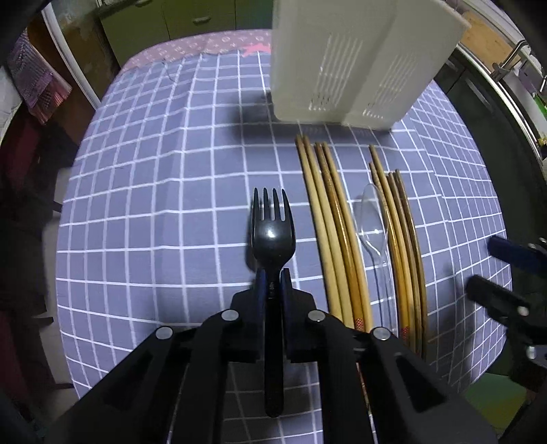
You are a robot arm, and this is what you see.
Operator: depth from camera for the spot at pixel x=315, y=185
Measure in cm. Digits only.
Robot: 16.2
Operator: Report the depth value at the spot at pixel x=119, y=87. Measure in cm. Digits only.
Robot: 19.4
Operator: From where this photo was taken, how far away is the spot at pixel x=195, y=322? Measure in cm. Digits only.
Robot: 12.8
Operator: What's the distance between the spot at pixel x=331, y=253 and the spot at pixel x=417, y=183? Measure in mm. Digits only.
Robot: 124
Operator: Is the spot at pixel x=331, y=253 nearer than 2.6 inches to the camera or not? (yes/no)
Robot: no
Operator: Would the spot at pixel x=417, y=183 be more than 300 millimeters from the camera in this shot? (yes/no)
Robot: no
